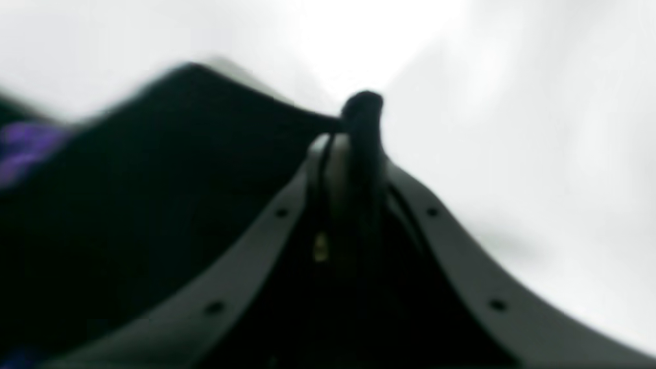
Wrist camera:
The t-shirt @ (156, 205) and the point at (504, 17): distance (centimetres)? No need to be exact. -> 17 cm
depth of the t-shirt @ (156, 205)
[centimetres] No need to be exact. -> 17 cm
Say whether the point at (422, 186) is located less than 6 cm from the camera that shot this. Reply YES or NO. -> NO
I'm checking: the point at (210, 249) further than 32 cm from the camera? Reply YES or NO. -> NO
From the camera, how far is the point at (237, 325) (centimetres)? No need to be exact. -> 6 cm
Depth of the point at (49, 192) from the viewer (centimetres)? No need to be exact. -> 18 cm
